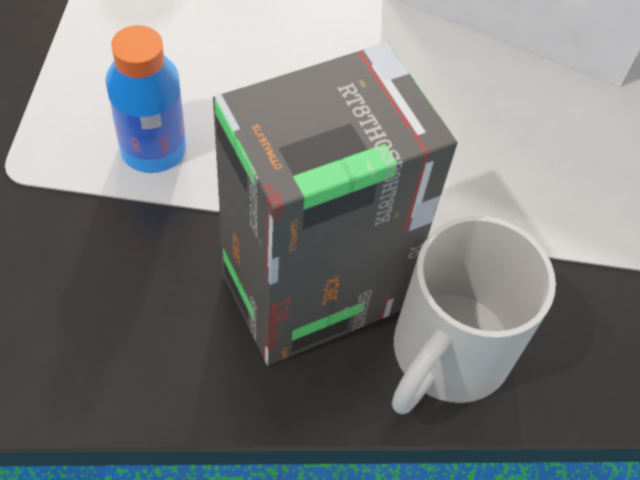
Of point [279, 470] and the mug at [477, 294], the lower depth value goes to the mug at [477, 294].
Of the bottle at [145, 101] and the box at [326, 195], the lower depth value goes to the box.
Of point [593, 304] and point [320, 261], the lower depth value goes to point [320, 261].
